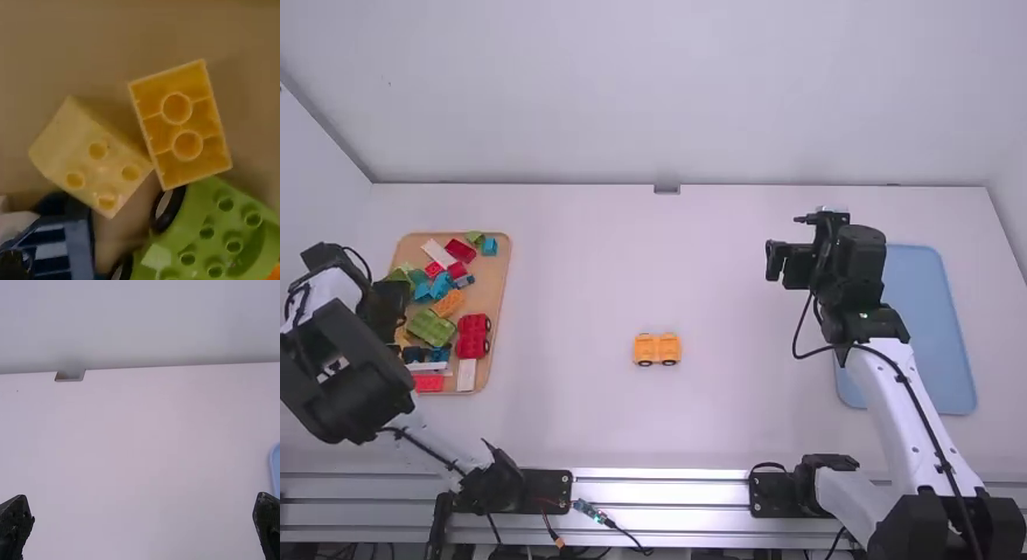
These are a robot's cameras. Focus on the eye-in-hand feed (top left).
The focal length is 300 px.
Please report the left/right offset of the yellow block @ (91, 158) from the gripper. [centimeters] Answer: 3.5 centimeters to the left
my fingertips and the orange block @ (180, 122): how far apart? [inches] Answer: 2.4 inches
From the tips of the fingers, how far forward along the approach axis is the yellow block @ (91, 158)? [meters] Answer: 0.046 meters
